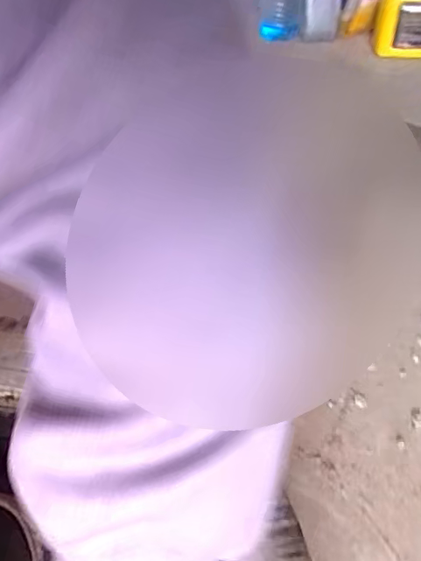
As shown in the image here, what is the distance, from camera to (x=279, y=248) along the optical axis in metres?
0.750

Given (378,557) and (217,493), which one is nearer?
(217,493)

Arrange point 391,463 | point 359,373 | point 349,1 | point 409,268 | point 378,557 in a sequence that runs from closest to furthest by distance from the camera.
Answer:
point 378,557
point 391,463
point 359,373
point 409,268
point 349,1

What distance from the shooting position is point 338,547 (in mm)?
469

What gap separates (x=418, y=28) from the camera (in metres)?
1.257

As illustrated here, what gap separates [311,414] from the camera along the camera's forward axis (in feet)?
1.850

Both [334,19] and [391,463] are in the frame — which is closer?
[391,463]

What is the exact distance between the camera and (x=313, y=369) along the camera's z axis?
0.601 m

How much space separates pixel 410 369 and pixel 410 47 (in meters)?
1.041

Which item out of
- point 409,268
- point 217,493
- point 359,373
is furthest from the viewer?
point 409,268

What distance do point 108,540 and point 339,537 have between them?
37.9 centimetres

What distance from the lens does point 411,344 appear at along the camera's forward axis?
0.623m

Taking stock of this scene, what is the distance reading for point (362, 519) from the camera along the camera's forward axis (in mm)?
485

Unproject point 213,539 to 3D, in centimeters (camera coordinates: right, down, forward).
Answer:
(0.1, 8.4, 16.5)

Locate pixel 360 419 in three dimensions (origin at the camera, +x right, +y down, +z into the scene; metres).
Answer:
(0.168, 0.156, 0.557)

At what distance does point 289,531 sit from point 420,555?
18.3cm

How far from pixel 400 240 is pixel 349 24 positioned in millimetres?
848

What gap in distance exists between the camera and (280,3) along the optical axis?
1.423 m

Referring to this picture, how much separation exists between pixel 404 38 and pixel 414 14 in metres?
0.074

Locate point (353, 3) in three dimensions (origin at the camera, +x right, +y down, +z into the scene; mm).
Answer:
(382, -744, 1309)

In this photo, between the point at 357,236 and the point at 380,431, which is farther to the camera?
the point at 357,236

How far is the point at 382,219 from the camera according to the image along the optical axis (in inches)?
31.33

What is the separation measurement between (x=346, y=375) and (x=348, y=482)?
0.126m
